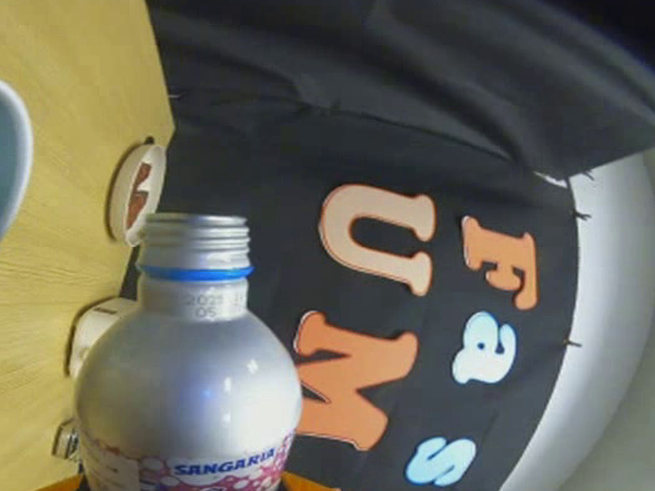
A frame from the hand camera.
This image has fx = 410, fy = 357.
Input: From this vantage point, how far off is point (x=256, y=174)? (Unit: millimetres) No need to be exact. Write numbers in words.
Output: Eight hundred twenty-nine millimetres
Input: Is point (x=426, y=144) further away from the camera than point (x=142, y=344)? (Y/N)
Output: Y
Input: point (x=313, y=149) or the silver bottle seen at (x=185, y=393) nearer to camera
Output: The silver bottle seen at (x=185, y=393)
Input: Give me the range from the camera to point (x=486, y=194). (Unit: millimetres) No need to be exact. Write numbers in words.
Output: One thousand fourteen millimetres
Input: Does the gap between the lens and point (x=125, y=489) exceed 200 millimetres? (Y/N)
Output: N
